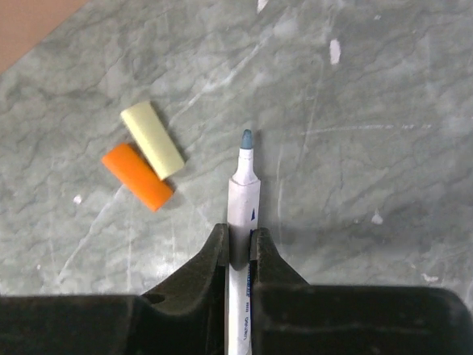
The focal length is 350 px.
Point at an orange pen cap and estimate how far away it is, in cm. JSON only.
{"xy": [121, 160], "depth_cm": 14.4}
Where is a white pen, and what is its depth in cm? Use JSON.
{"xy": [244, 183], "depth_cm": 14.2}
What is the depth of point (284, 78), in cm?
13.2
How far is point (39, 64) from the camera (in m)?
0.145
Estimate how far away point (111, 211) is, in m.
0.161
